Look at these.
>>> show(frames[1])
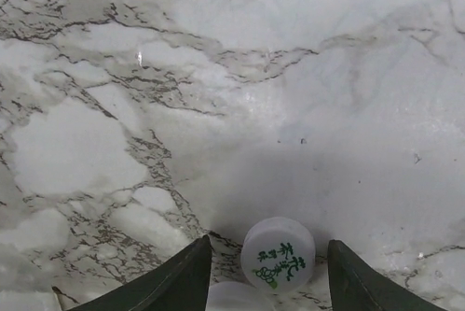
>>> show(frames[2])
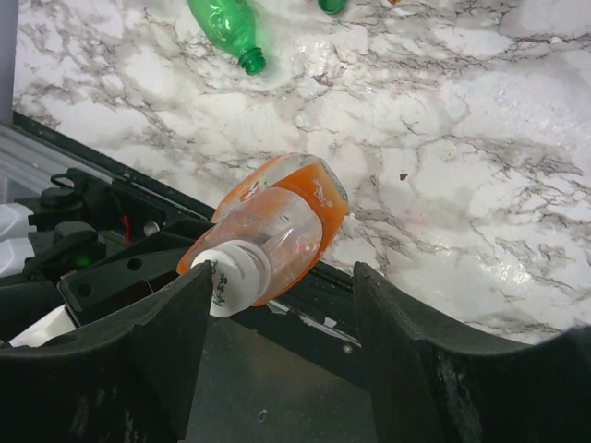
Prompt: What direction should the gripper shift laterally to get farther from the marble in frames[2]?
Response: left

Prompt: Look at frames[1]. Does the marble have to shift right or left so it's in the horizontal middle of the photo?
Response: left

